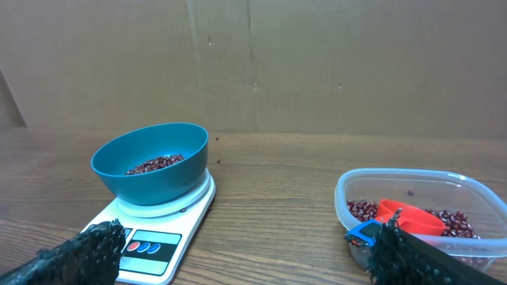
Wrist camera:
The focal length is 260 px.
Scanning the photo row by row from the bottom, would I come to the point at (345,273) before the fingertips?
Yes.
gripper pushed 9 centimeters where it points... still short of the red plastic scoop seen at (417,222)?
yes
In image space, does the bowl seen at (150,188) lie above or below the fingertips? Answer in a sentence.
In the picture, the bowl seen at (150,188) is above the fingertips.
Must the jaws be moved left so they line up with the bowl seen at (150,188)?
yes
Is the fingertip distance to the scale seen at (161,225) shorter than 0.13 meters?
no
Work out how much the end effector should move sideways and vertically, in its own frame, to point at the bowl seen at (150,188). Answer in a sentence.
In the gripper's own frame, pointing the fingers straight at the bowl seen at (150,188) calls for a shift of 12.8 centimeters left and 11.8 centimeters down.
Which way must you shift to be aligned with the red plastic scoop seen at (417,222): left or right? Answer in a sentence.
To reach the red plastic scoop seen at (417,222), the hand has to go right.
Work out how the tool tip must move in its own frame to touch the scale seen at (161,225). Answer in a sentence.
Measured from the fingertips in the gripper's own frame, the scale seen at (161,225) lies 12.1 centimeters left, 17.2 centimeters down and 19.1 centimeters forward.
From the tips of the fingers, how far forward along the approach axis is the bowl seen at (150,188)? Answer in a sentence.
Counting only the direction the gripper points, the bowl seen at (150,188) is ahead of the jaw tips by 19.7 centimeters.
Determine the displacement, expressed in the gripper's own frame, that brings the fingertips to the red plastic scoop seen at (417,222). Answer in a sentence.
The TCP reaches the red plastic scoop seen at (417,222) after a tool-frame translation of 18.3 centimeters right, 12.7 centimeters down and 14.8 centimeters forward.
